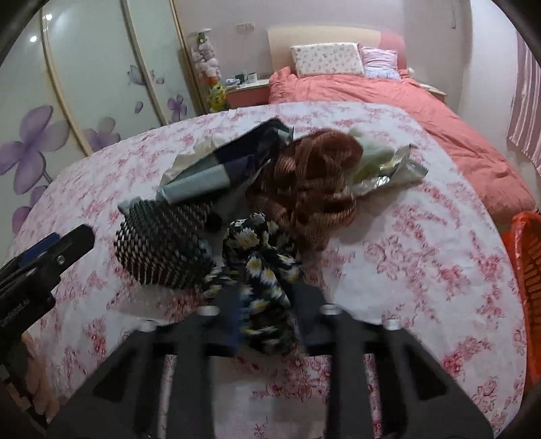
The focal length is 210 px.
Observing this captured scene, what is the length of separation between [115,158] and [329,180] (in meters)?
0.48

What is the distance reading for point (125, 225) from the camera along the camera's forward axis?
0.12 metres

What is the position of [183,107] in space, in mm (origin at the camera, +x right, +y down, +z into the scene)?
(-856, -1095, 1692)

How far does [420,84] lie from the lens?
1.52 metres

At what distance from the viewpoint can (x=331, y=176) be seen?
0.391 feet

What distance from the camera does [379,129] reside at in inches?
10.33

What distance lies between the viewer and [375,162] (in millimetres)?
148

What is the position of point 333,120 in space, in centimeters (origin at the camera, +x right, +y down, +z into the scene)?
(9.7, -15.5, 29.1)

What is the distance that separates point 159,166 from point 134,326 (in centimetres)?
23.2

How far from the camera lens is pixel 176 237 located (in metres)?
0.12

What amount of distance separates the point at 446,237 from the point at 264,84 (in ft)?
6.43

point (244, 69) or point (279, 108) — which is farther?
point (244, 69)

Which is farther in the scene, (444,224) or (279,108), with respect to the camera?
(279,108)

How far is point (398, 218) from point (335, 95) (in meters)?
1.32

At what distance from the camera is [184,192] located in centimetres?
12.6

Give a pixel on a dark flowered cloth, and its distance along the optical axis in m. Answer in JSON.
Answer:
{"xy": [260, 243], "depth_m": 0.109}

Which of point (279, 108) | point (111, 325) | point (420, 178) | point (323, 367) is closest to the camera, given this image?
point (323, 367)

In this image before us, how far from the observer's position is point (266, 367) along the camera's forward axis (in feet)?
0.34
